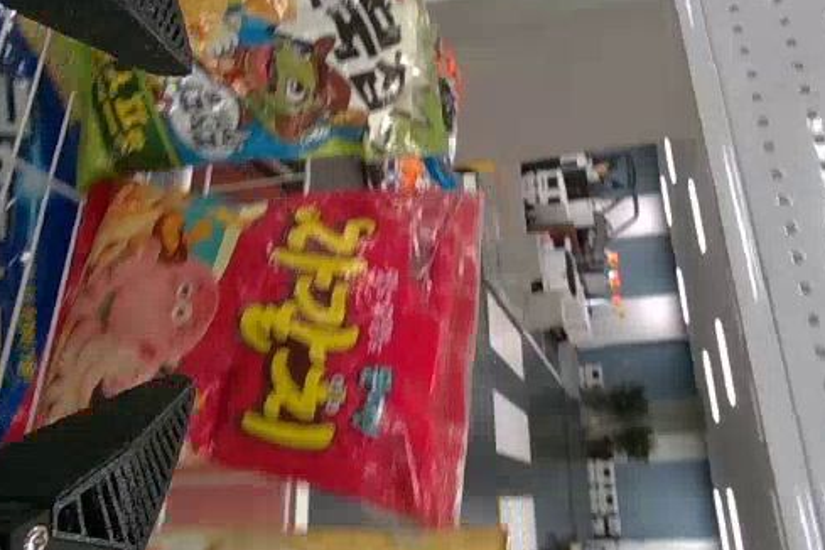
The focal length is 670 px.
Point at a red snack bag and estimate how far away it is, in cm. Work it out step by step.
Location: (316, 314)
Edges: (77, 264), (469, 364)
Apparent span = √((469 - 77)² + (364 - 264)²) = 405 px
Real span ≈ 20.6 cm
Depth = focal length · real span / apparent span = 670 · 20.6 / 405 = 34.1 cm
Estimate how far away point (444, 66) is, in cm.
164.4
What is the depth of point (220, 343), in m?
0.305
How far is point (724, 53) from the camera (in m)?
0.380
